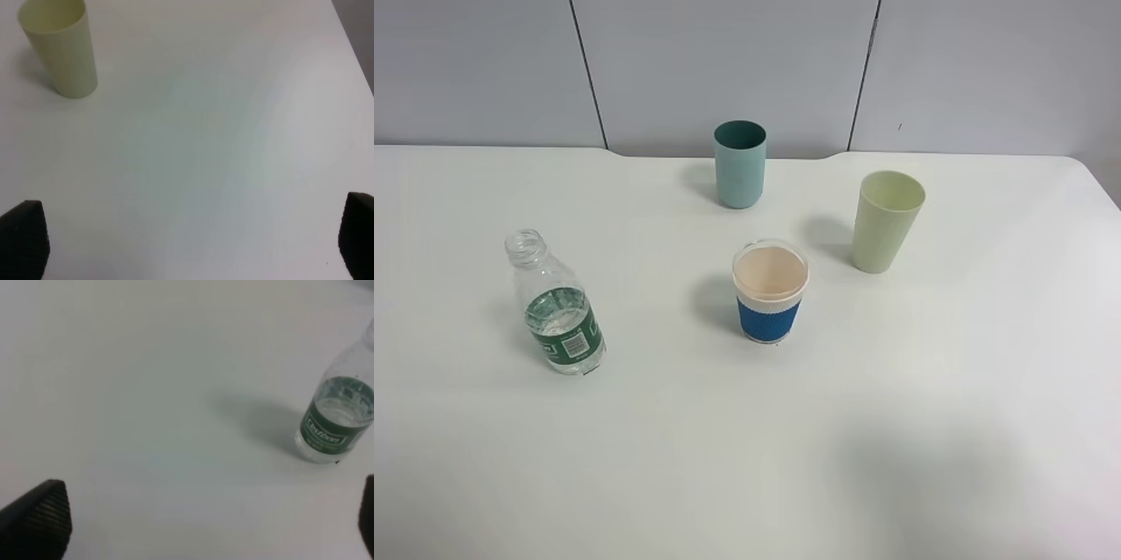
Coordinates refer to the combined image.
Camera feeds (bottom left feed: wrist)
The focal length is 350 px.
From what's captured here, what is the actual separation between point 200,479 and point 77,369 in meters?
0.24

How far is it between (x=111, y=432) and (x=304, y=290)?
40.5 cm

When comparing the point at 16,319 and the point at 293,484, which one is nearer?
the point at 293,484

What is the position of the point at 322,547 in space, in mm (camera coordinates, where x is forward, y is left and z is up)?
(336, -127, -122)

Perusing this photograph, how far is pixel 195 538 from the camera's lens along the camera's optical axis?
1.131ft

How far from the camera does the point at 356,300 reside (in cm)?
57.9

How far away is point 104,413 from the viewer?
1.463 ft

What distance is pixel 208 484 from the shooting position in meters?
0.38

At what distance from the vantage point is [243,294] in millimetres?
595

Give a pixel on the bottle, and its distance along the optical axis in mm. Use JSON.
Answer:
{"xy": [337, 420], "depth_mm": 317}

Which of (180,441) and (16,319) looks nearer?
(180,441)

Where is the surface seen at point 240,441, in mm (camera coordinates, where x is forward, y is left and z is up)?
(415, -64, -28)

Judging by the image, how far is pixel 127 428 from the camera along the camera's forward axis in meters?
0.43

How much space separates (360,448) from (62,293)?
511mm

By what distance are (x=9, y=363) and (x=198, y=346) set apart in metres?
0.27

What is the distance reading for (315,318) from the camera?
552 millimetres

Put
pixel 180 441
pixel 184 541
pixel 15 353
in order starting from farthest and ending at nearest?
pixel 15 353, pixel 180 441, pixel 184 541

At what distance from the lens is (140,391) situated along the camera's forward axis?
0.47 metres
